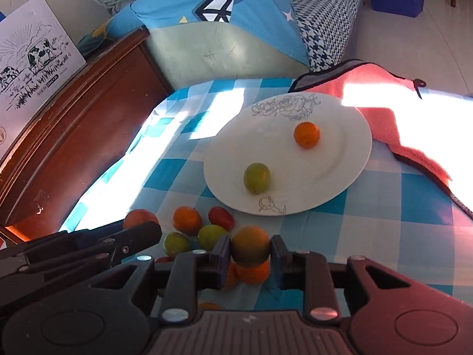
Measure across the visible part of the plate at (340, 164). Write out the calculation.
Physical size: about 20.1 cm
Edges: (204, 179), (370, 129)
Size in pixels = sqrt((370 - 204)^2 + (179 - 129)^2) = 173 px
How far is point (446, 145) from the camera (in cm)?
20.9
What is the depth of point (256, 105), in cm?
36.2
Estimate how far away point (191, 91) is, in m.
0.494
